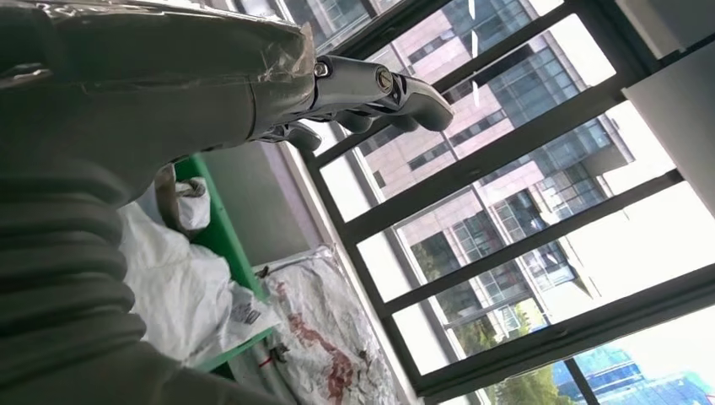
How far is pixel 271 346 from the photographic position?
1.493 feet
